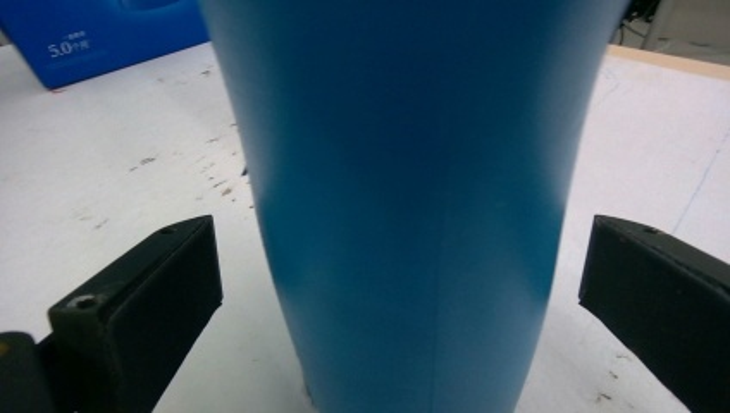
Where along the depth axis is the point at (711,109), counting from the camera in metres? Just the number.
Answer: 0.246
How far does the point at (183,345) lie from the point of view of this shot in metres? Just the number.
Answer: 0.076
Looking at this photo, would you say the point at (109,353) is nearer to the camera than the point at (140,198)? Reply YES or NO.
Answer: YES
